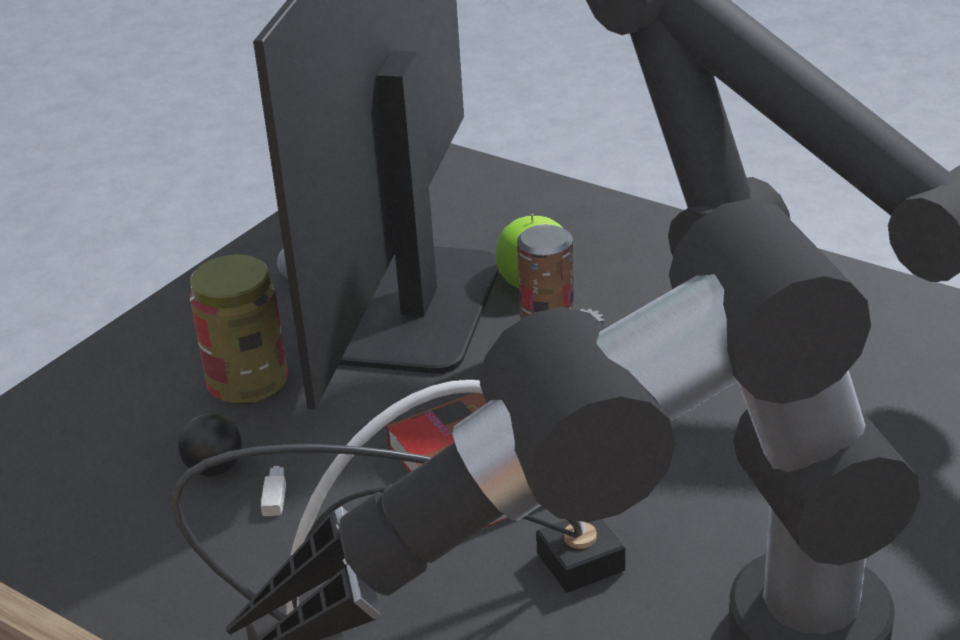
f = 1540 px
Prompt: From this vantage point, how far off is the monitor located at [368, 183]?
A) 3.1 m
B) 6.6 m
C) 0.7 m
D) 1.4 m
Response: D

Prompt: depth from camera for the ball located at [209, 442]
A) 0.7 m
B) 1.4 m
Response: B

Prompt: What's the spatial distance between the plug located at [273, 492] and the monitor located at [368, 183]?
A) 2.0 m
B) 0.3 m
C) 0.6 m
D) 1.1 m
Response: B

Prompt: Distance from camera: which is greater, the jar located at [238, 329] or the surface at [221, 27]?
A) the surface at [221, 27]
B) the jar located at [238, 329]
Response: A

Prompt: Is it the case that the surface at [240, 243] lies farther from the camera than the plug located at [273, 492]?
A) No
B) Yes
Response: B

Prompt: Depth comparison between the surface at [549, 543] and the surface at [122, 21]: which is farther?
A) the surface at [122, 21]
B) the surface at [549, 543]
Response: A

Prompt: How far off is the surface at [668, 21] from whoever took this picture?
A) 1.4 m
B) 2.5 m
Response: A

